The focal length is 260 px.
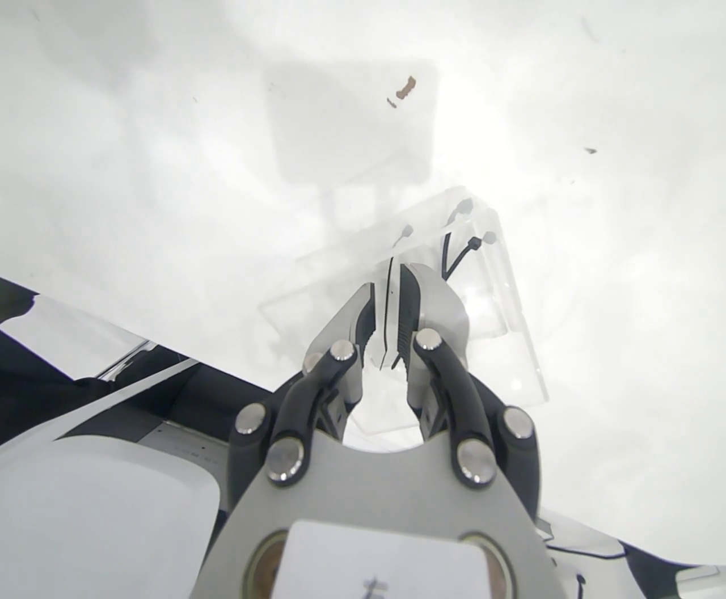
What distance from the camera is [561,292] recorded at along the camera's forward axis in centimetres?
12.7

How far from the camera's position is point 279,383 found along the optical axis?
0.589 feet

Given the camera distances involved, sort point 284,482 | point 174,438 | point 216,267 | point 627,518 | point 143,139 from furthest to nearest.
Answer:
1. point 174,438
2. point 627,518
3. point 216,267
4. point 143,139
5. point 284,482

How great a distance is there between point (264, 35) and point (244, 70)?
0.014 m

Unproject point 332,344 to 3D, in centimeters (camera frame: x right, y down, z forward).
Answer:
(-1.9, 2.2, 8.9)

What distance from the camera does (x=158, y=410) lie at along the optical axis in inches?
15.73

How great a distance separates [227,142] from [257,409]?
10.6 centimetres

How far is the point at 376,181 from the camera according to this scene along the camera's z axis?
0.109 meters

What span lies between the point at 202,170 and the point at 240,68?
0.045m

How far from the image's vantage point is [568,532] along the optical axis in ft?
5.293

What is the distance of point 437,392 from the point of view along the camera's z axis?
75 mm

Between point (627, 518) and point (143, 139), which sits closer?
point (143, 139)

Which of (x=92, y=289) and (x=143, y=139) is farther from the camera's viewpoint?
(x=92, y=289)

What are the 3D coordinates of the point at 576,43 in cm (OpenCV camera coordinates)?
(6.3, -7.8, 8.3)

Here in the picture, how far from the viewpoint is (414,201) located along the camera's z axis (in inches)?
4.40

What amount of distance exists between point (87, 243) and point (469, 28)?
208 mm

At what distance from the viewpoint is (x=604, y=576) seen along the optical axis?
1837mm

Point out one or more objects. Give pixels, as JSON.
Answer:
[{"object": "clear tray", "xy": [523, 334]}, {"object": "thin zip tie", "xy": [385, 332]}]
